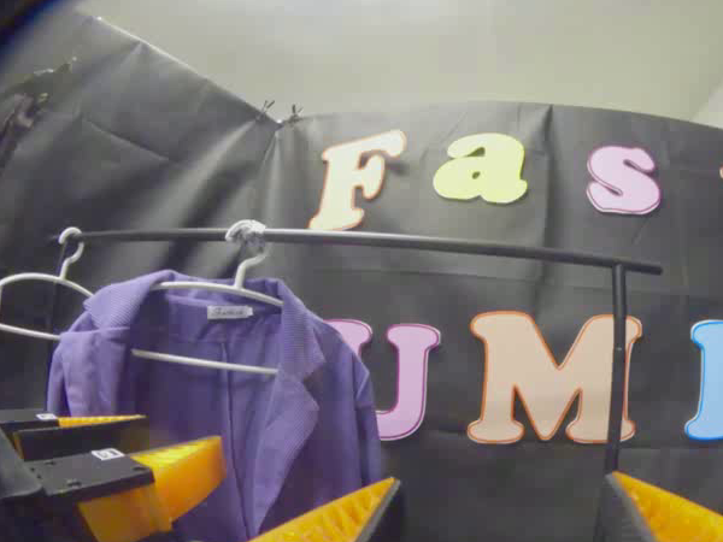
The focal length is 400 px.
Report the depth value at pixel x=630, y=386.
Around 60.0 centimeters.
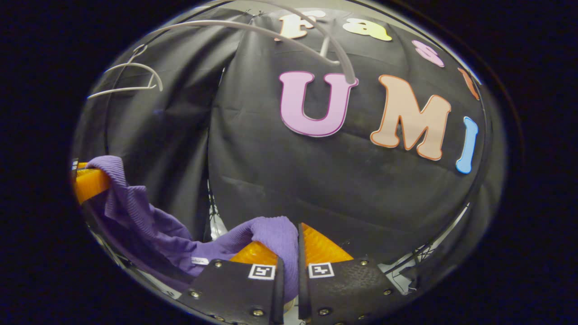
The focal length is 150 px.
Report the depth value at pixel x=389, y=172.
Around 47.4 centimeters.
